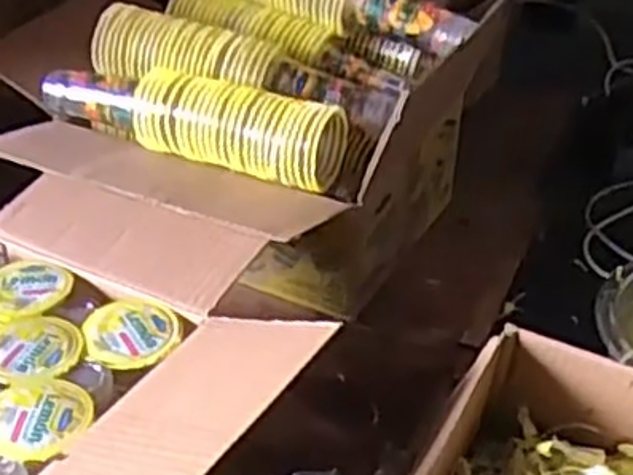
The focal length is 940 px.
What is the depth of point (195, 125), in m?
0.830
